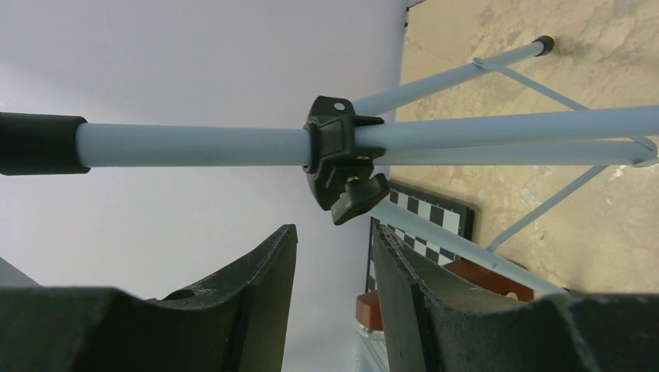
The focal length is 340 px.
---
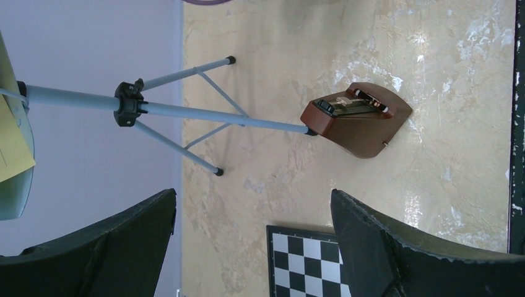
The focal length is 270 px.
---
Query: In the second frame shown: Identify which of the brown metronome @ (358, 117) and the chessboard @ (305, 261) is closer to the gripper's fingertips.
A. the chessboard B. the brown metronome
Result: B
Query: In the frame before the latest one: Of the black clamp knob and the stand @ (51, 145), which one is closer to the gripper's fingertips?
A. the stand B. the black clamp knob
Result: B
